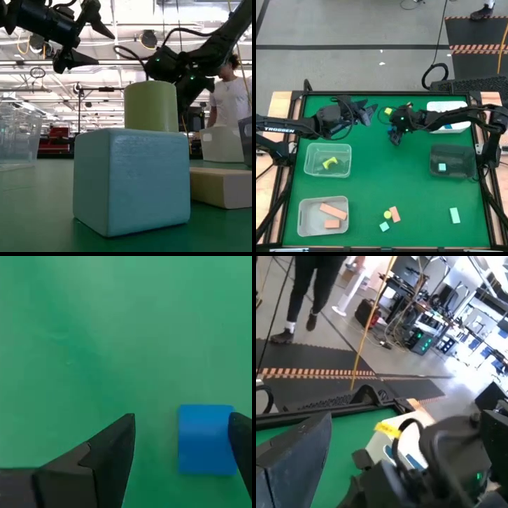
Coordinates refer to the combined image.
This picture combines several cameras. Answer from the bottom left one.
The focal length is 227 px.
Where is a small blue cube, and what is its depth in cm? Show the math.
Location: (206, 439)
Edges: (207, 404), (207, 473)
Apparent span = 473 - 404 = 69 px
Physical span ≈ 3.6 cm
Distance from the camera = focal length × physical span / apparent span = 227 × 3.6 / 69 = 11.8 cm
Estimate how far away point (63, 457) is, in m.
0.064
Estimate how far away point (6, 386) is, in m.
0.155
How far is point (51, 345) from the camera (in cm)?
16.4
